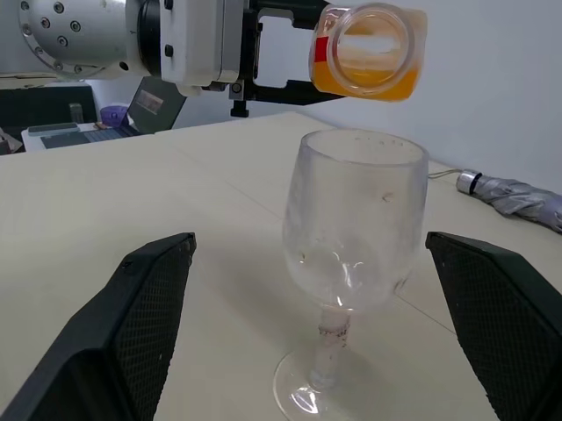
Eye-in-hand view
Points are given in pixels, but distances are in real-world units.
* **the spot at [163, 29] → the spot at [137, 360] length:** 17 centimetres
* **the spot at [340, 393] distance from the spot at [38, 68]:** 29 centimetres
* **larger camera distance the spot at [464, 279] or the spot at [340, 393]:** The spot at [340, 393]
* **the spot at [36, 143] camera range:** 93 centimetres
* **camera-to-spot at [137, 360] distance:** 6 centimetres
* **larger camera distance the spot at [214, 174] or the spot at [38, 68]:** The spot at [214, 174]
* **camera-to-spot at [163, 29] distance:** 18 centimetres
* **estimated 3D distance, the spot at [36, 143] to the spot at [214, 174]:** 68 centimetres
